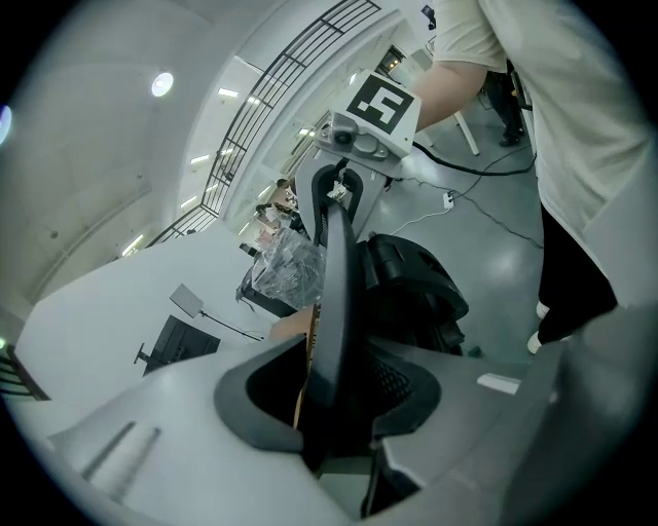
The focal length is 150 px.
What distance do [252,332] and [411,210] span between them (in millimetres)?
2733

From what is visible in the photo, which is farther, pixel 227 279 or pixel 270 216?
pixel 270 216

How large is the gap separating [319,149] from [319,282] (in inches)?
55.22

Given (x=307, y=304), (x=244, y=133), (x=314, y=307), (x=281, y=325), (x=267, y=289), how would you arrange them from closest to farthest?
(x=314, y=307) → (x=281, y=325) → (x=267, y=289) → (x=307, y=304) → (x=244, y=133)

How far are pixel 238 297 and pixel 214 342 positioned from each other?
27.51 inches

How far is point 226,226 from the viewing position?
15.420 ft

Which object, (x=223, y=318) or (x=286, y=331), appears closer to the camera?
(x=286, y=331)

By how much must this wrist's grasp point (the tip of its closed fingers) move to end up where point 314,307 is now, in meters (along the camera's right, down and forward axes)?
(-0.093, 0.243, 0.769)

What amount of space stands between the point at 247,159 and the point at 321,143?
4.534 m

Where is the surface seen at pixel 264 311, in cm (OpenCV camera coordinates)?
(-97.3, 83.4, 218.9)

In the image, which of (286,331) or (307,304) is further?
(307,304)

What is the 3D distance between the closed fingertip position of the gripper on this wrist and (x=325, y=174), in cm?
15.9

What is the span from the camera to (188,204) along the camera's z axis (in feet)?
19.390

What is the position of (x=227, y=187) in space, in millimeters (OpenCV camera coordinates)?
(-3190, -2212, 4153)

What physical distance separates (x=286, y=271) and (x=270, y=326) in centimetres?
138.4

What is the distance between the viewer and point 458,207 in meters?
1.211

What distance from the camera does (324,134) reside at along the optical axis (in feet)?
0.487

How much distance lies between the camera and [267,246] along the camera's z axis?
1523 mm

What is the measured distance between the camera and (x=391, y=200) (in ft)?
7.152

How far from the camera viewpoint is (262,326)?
215.6cm

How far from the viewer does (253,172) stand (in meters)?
3.654

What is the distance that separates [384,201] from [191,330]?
3.190 m

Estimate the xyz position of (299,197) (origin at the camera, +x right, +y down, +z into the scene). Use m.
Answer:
(-0.033, -0.069, 0.170)

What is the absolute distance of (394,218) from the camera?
193.8 cm

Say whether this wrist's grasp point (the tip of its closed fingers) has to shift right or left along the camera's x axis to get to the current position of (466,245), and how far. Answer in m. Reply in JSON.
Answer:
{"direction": "right", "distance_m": 1.128}

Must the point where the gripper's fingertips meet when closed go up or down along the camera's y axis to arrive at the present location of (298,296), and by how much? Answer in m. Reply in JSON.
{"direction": "down", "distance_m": 0.344}

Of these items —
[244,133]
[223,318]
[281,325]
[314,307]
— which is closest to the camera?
[314,307]
